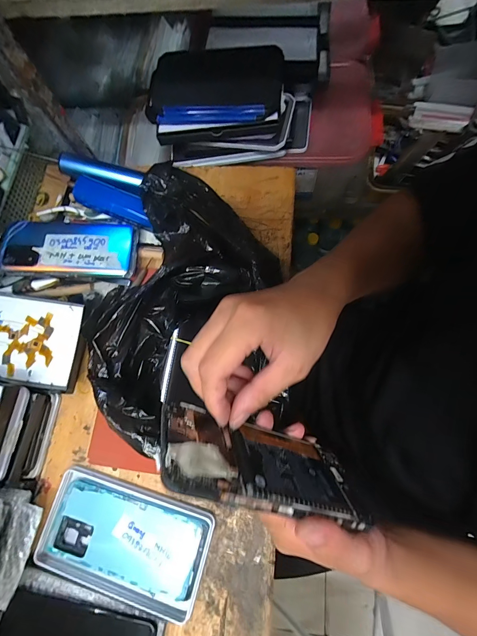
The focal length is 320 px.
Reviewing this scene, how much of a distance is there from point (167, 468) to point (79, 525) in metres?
0.27

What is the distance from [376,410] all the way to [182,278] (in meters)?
0.29

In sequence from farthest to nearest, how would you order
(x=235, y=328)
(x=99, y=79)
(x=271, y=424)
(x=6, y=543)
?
(x=99, y=79)
(x=6, y=543)
(x=271, y=424)
(x=235, y=328)

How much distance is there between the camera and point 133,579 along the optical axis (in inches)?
12.89

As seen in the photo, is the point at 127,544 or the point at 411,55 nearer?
the point at 127,544

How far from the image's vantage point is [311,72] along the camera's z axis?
0.45 m

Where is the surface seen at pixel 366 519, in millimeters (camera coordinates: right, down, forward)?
(89, 141, 218)

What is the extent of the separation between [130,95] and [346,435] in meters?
0.73

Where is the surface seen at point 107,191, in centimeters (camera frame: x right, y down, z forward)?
(-17.1, -16.4, 41.3)

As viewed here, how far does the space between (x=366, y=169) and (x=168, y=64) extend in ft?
1.24

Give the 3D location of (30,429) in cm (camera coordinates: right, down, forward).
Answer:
(-24.0, 12.9, 36.0)

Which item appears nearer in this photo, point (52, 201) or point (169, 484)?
point (169, 484)

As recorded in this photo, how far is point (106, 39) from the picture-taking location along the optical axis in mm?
679

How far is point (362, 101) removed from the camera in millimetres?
508

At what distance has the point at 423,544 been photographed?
0.924ft

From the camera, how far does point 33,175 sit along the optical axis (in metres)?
0.47

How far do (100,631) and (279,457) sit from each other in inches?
11.20

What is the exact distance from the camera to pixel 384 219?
0.35 m

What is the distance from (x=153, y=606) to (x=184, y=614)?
0.109ft

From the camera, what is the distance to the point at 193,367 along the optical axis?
0.732 ft

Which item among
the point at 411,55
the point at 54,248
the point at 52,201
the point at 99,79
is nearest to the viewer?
the point at 54,248

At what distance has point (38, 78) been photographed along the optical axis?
0.35 m
